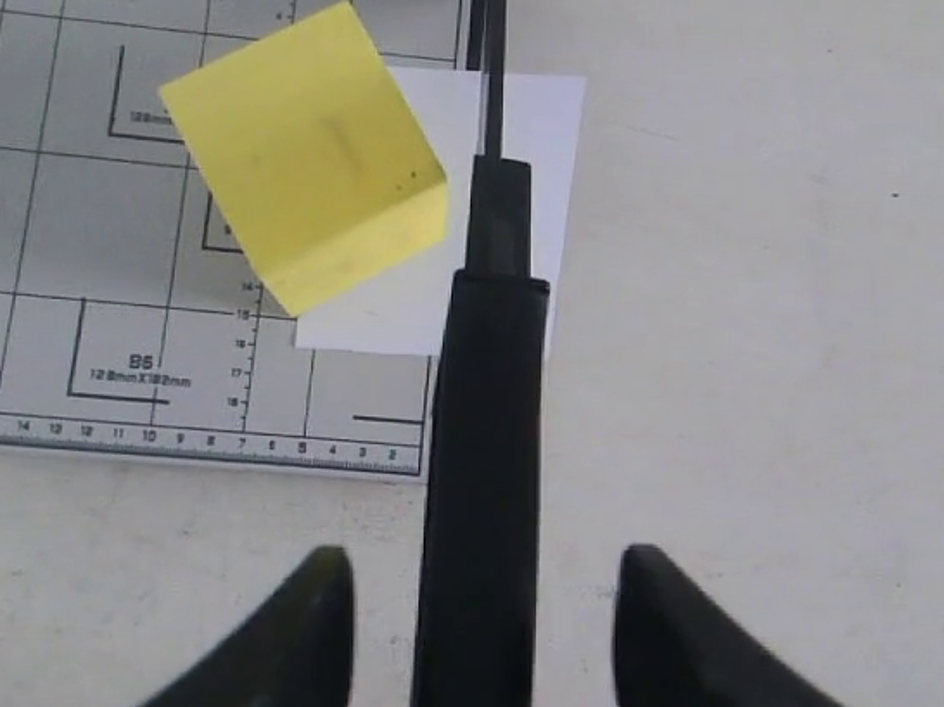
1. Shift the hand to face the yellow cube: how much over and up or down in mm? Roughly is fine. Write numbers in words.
Left: forty-five millimetres, up: forty-two millimetres.
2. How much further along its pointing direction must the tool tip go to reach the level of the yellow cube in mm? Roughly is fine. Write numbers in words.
One hundred forty-four millimetres.
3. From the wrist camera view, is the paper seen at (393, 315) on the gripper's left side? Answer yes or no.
Yes.
